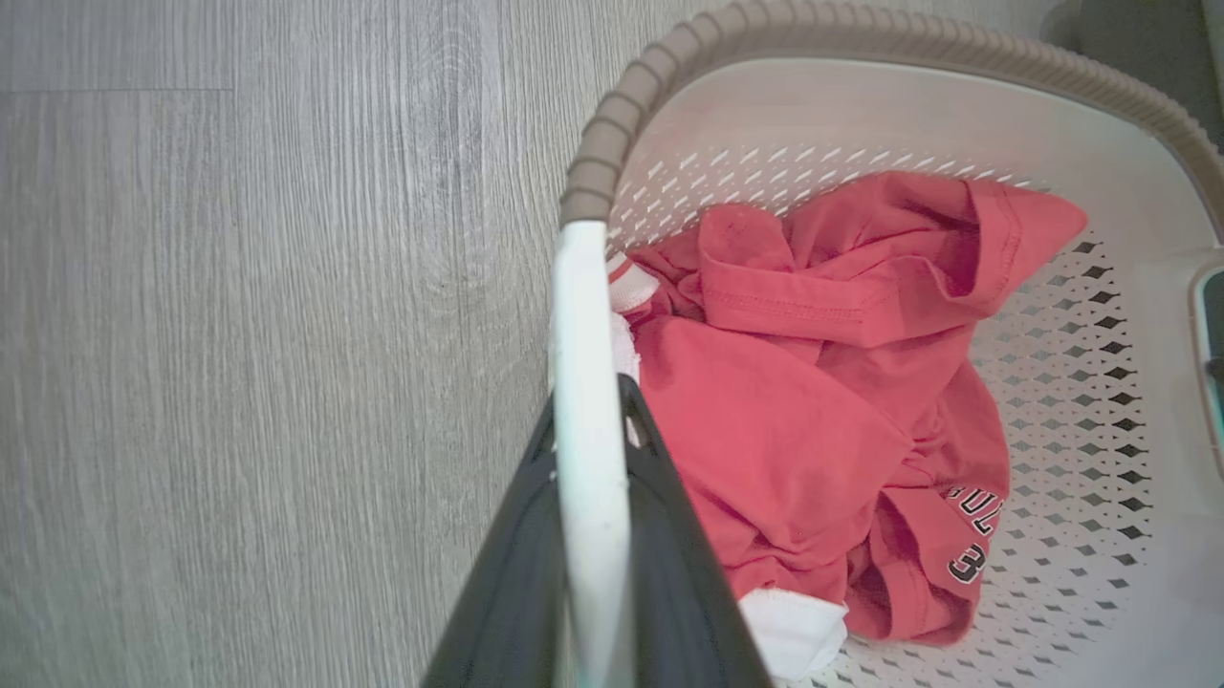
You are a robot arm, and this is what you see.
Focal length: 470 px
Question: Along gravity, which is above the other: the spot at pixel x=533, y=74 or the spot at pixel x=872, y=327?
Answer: the spot at pixel x=872, y=327

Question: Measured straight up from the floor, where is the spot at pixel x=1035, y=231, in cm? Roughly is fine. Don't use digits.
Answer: twelve centimetres

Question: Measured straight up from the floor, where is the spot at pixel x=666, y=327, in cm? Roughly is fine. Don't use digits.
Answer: eight centimetres

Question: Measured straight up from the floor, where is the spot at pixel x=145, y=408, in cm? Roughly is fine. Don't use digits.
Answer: zero centimetres

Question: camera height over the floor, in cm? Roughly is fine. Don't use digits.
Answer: twenty-five centimetres

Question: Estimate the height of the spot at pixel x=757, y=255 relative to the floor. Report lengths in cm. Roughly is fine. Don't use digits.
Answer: eight centimetres

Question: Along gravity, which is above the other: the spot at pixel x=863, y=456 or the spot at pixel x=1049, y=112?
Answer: the spot at pixel x=1049, y=112

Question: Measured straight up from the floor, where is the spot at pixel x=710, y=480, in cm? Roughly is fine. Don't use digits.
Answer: nine centimetres

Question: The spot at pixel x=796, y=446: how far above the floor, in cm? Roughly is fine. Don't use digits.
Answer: nine centimetres

